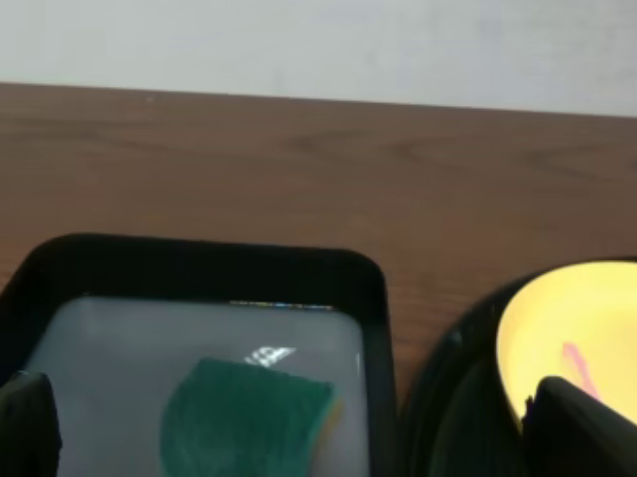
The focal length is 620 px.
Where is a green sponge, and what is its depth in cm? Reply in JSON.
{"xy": [248, 413], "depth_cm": 25.4}
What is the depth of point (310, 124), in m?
0.55
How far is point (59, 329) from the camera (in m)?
0.33
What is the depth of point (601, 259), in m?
0.40
